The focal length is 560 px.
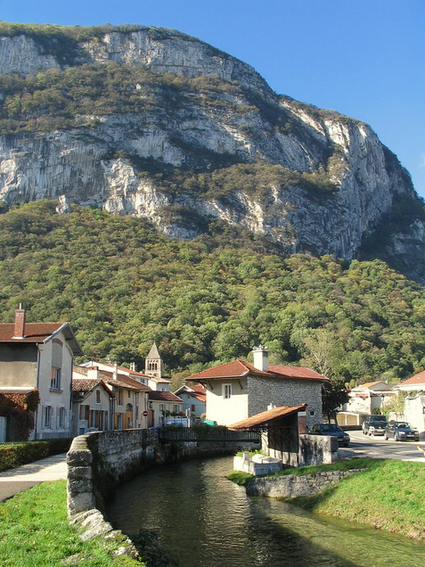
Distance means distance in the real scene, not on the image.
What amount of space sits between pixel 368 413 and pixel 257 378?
3512 cm

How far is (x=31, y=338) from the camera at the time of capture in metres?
31.1

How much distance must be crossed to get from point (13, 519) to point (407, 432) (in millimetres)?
32054

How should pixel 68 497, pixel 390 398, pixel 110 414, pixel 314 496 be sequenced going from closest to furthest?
pixel 68 497
pixel 314 496
pixel 110 414
pixel 390 398

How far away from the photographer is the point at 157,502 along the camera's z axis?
21672mm

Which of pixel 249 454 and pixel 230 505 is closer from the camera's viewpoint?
pixel 230 505

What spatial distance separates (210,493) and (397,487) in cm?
876

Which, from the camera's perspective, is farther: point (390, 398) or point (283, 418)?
point (390, 398)

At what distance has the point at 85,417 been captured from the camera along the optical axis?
38582mm

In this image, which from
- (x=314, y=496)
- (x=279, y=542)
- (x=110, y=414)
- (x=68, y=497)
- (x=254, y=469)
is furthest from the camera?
(x=110, y=414)

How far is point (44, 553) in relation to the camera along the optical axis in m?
9.39

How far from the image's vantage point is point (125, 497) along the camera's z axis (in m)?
22.8

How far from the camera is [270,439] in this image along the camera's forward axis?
30793 millimetres

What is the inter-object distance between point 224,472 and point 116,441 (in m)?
7.96

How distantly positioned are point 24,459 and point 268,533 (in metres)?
10.5

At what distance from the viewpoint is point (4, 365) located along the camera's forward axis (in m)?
30.6

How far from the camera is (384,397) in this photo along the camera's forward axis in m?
73.0

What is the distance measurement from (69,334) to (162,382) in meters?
37.6

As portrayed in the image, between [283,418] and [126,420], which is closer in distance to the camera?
[283,418]

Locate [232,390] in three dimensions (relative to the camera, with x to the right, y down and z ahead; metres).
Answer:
(1.60, 8.73, 45.92)

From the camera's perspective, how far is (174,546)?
14862 millimetres

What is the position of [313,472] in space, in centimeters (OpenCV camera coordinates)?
(391, 733, 2181)

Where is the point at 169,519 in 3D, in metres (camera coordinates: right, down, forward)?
(-1.41, 7.80, 18.55)
